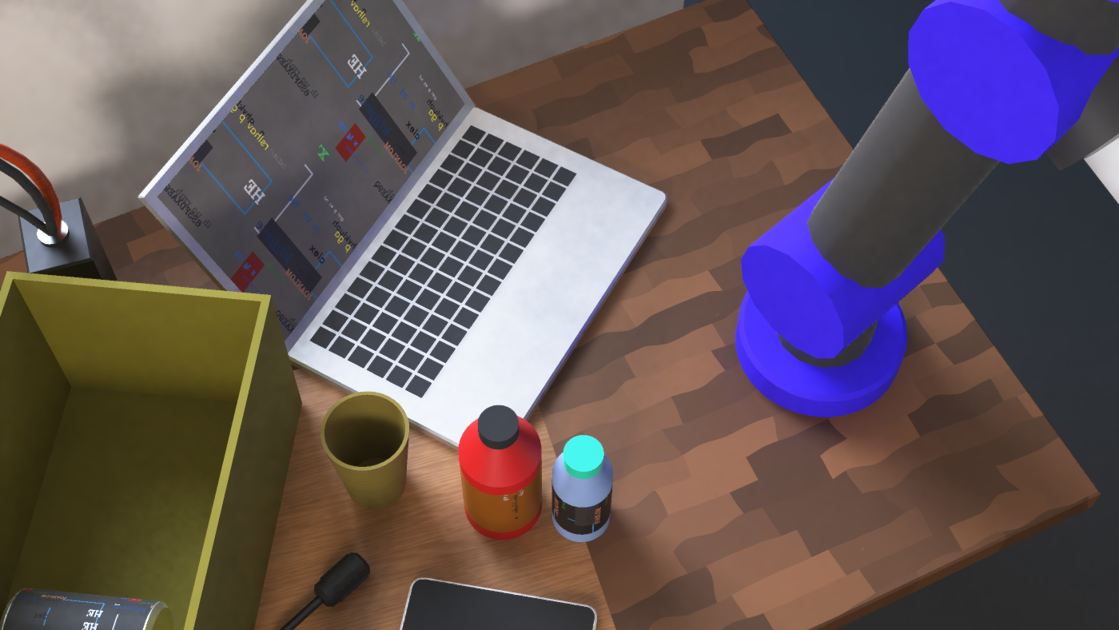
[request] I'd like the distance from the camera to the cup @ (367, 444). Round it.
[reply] 126 cm
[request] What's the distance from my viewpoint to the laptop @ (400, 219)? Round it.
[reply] 139 cm
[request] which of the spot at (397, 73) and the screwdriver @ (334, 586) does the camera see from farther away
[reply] The spot at (397, 73)
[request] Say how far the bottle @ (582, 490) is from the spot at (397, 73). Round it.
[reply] 44 cm
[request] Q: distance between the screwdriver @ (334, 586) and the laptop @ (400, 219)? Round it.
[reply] 35 cm
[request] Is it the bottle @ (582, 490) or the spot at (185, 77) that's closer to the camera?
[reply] The bottle @ (582, 490)
